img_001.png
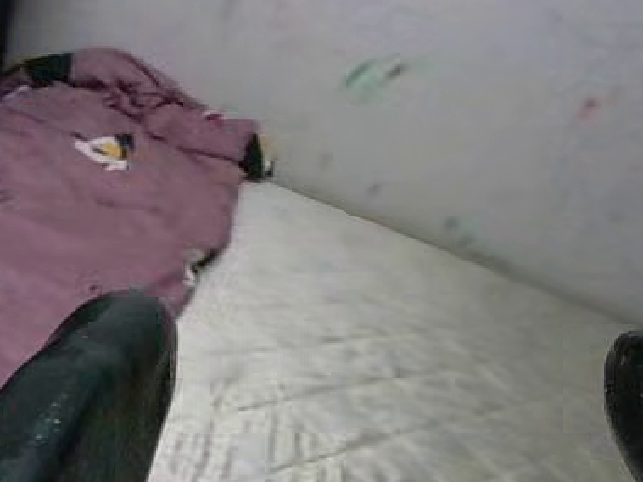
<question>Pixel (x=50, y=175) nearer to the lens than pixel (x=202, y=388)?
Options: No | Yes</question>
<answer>No</answer>
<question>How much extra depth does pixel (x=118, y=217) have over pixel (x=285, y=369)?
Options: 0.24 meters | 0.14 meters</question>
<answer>0.14 meters</answer>
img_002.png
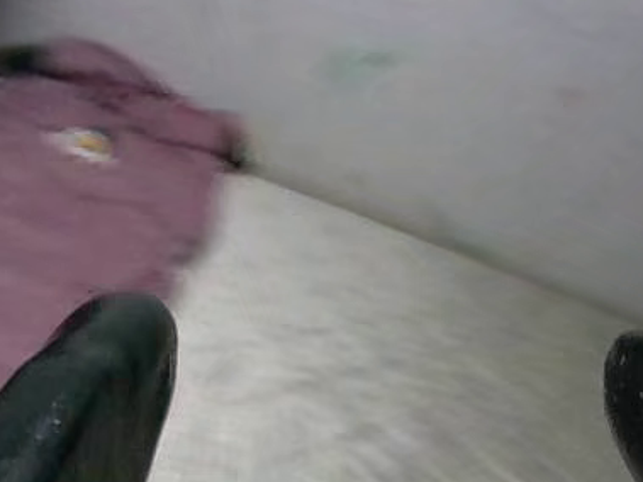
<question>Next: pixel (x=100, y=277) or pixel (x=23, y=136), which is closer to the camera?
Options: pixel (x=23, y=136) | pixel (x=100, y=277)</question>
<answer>pixel (x=100, y=277)</answer>
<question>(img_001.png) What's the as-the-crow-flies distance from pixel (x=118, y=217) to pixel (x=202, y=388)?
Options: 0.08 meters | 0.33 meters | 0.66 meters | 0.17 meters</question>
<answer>0.33 meters</answer>
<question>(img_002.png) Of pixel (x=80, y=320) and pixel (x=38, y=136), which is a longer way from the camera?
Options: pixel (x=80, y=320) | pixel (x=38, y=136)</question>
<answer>pixel (x=38, y=136)</answer>
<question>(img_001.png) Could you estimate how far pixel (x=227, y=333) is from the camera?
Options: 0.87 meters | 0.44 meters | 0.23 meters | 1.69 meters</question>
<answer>0.87 meters</answer>
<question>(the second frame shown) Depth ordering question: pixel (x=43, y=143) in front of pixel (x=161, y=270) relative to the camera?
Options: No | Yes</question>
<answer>No</answer>
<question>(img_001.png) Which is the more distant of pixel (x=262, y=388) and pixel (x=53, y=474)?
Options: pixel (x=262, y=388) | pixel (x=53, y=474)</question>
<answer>pixel (x=262, y=388)</answer>
